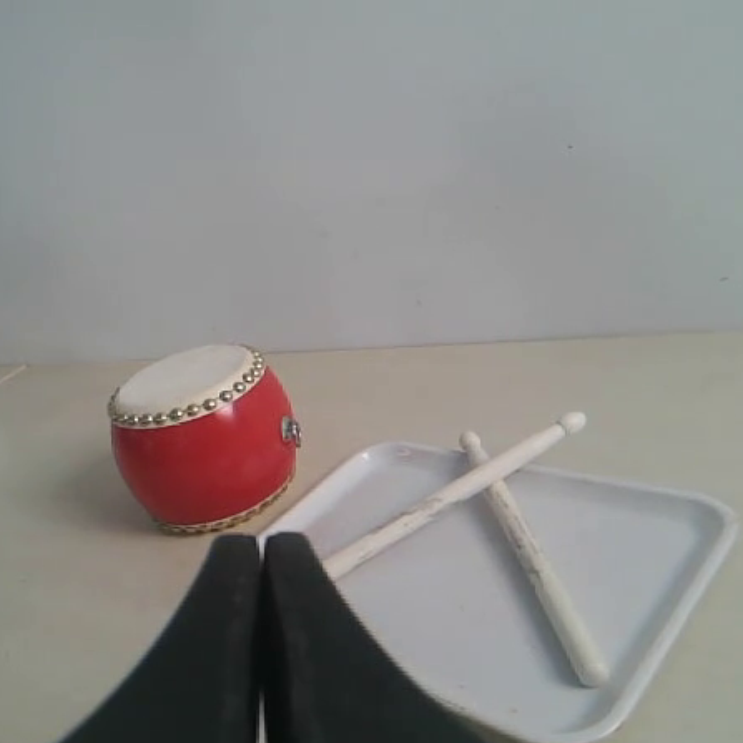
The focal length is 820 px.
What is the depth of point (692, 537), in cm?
45.5
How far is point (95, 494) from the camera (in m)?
0.736
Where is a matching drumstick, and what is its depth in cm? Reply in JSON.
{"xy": [552, 597], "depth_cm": 42.9}
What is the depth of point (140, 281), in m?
0.977
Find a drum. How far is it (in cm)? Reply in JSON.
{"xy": [206, 431], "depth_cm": 57.8}
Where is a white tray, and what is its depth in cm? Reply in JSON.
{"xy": [446, 599], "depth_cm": 46.8}
